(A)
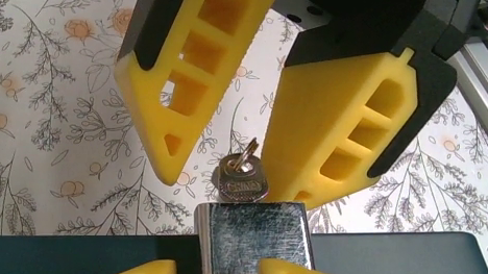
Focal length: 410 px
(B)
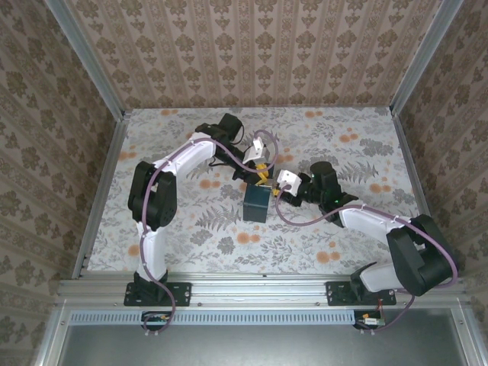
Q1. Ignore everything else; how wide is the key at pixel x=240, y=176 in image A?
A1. Around 1.4 centimetres.

